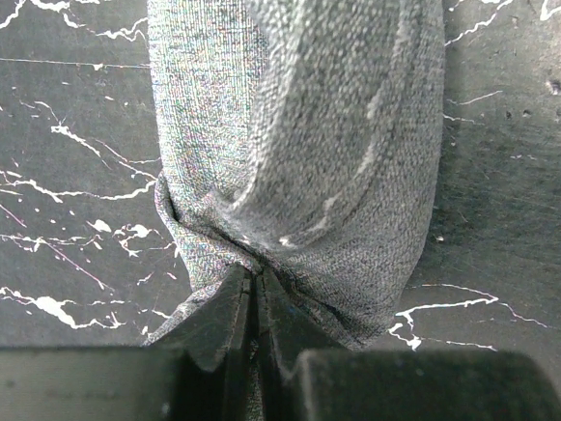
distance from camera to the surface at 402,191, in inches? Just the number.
4.6
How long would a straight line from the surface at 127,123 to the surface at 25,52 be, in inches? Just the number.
2.2
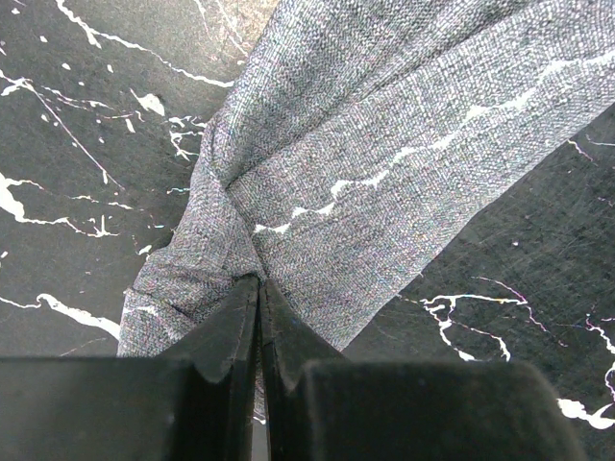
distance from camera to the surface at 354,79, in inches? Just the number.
5.1
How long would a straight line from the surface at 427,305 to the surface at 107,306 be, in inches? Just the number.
5.1
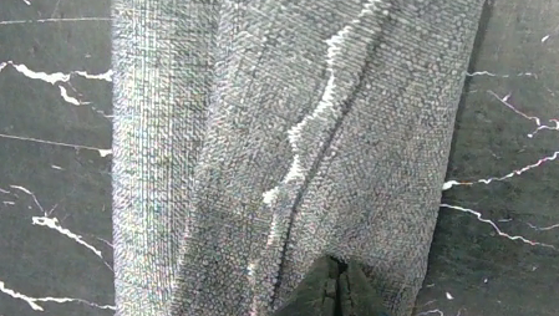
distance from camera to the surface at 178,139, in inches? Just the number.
5.6
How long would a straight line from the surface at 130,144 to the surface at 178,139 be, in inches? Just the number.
0.5
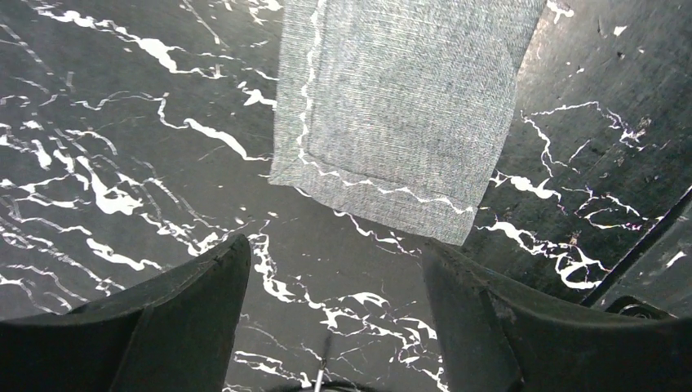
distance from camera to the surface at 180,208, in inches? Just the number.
10.8
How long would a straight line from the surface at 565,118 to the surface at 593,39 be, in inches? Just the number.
1.7
